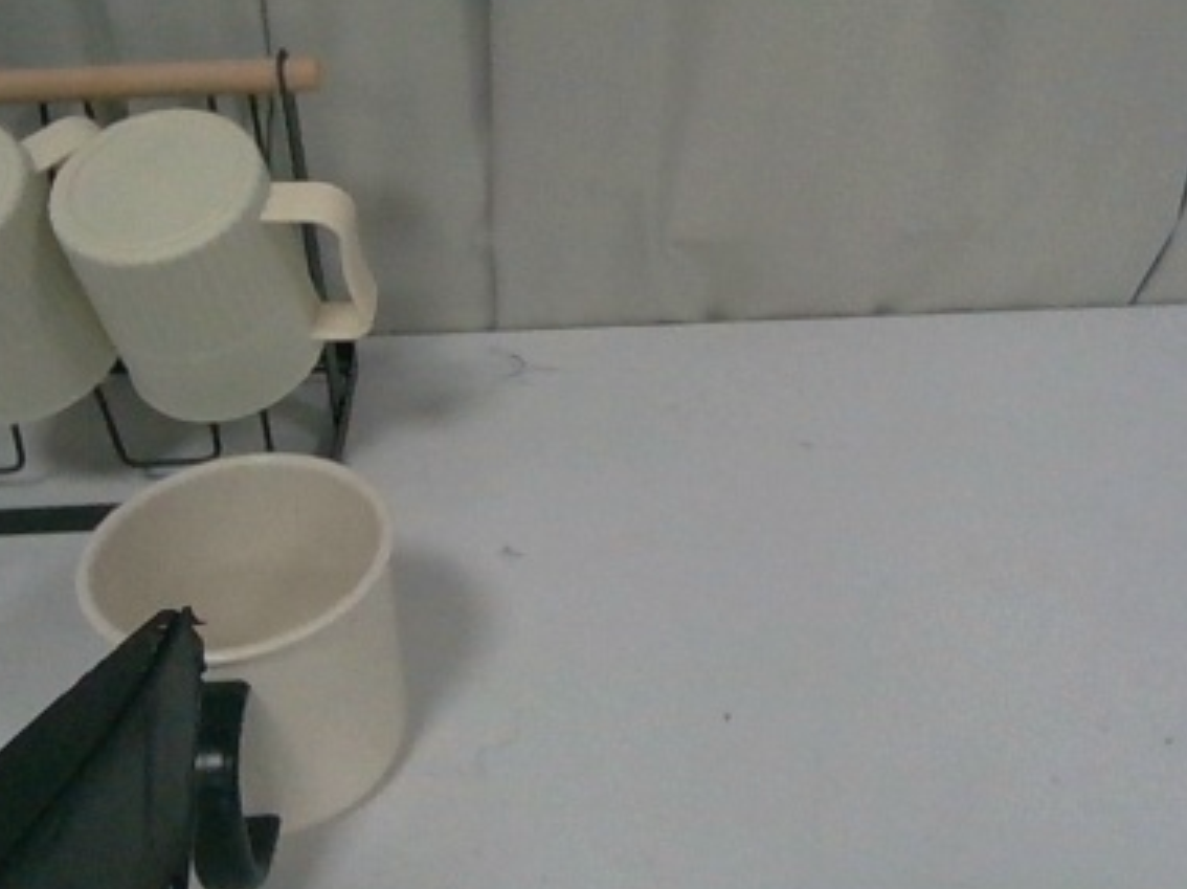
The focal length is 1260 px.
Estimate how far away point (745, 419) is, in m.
0.58
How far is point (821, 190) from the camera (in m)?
0.60
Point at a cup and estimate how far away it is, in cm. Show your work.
Position in the image: (268, 548)
Opposite edges: (167, 478), (397, 753)
Size in the image = √((397 − 167)² + (753 − 478)²) = 359 px
True size ≈ 11.7 cm
Depth = focal length × true size ÷ size in the image = 1260 × 11.7 ÷ 359 = 41.1 cm
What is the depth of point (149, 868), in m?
0.09
